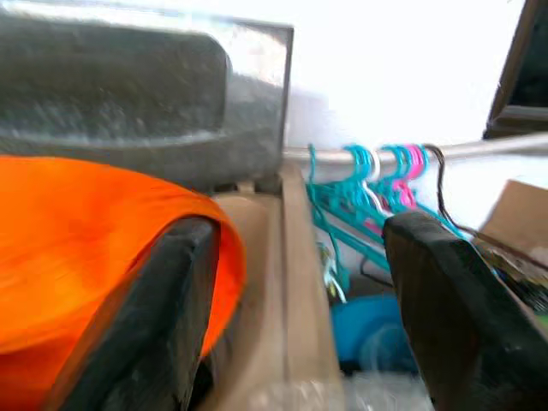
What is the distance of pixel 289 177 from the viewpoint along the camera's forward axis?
1.210 feet

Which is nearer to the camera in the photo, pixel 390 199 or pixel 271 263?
pixel 271 263

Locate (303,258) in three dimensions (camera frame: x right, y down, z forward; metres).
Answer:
(0.022, 0.043, 0.259)

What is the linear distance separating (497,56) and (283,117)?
0.45 m

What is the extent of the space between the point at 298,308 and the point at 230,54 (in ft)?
0.78

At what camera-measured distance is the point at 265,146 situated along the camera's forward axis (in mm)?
347

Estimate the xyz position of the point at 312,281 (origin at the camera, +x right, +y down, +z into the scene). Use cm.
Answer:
(2.6, 5.4, 23.1)

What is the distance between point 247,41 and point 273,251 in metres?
0.20

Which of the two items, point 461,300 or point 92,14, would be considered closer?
point 461,300

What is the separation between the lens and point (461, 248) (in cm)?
7.1

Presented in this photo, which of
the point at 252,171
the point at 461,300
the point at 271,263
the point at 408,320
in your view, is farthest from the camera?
the point at 252,171

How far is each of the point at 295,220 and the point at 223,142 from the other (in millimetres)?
103

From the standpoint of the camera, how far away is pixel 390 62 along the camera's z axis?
51.2 centimetres

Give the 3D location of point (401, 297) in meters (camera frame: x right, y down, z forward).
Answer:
(0.033, 0.025, 0.089)

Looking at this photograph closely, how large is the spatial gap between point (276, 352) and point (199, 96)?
0.786 ft

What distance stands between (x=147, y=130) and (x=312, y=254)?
0.19m

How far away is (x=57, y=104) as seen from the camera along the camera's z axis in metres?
0.30

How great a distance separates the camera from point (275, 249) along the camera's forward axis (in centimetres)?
27.4

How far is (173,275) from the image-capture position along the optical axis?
64 millimetres

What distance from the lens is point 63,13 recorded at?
28.2cm

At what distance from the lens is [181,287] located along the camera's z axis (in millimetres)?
63

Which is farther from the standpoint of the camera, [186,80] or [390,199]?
[390,199]

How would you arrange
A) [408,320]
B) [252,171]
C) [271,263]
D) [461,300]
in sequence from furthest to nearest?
[252,171]
[271,263]
[408,320]
[461,300]
